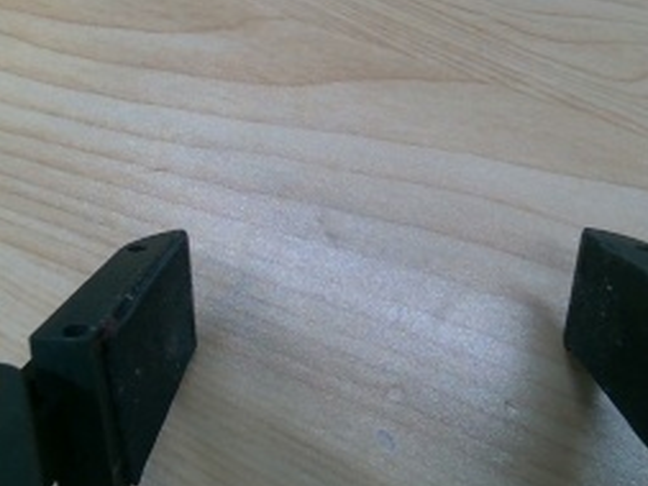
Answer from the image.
So how far away from us is pixel (x=416, y=384) in this picture? Give it in inches. Round it.
Around 4 in.
distance camera pixel (x=190, y=49)
Give it in inches. Round it.
Around 6 in.
What depth would a depth sensor at the camera report for pixel (x=510, y=382)? Give it in inches. Round it.
Around 4 in.
